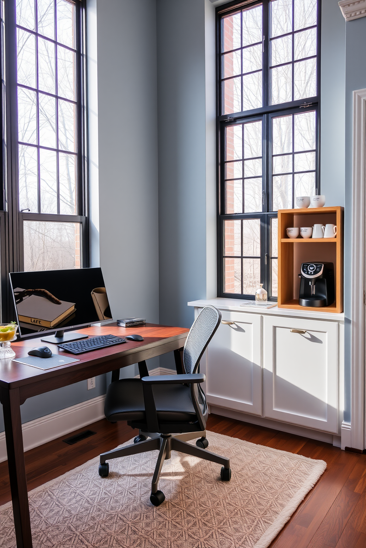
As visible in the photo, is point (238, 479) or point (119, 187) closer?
point (238, 479)

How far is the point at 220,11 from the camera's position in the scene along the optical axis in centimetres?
335

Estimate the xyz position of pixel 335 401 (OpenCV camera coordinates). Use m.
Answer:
(0.93, 0.78, 2.53)

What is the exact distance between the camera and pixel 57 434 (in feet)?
9.10

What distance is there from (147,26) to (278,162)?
1.63 m

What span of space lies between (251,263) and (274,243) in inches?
9.5

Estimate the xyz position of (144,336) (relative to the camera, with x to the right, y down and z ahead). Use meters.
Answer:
(-0.23, 0.37, 2.47)

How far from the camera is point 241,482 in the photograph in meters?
2.17

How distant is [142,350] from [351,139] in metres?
1.72

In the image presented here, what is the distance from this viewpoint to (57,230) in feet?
9.39

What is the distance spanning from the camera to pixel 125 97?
3230mm

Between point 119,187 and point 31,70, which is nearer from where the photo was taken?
point 31,70

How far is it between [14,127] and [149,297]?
1.66 m

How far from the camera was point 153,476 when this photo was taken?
7.11 ft

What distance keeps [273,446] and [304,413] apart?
11.6 inches

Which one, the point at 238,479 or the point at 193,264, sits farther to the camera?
the point at 193,264

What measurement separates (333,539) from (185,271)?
7.02ft

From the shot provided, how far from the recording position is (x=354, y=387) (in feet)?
8.04

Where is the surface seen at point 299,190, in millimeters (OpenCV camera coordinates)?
(849, -614, 3025)

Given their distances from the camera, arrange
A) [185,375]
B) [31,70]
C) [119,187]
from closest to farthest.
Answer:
[185,375], [31,70], [119,187]

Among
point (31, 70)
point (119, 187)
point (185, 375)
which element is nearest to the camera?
point (185, 375)

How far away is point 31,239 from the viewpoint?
8.82 ft

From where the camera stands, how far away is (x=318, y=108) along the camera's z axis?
2.89 meters
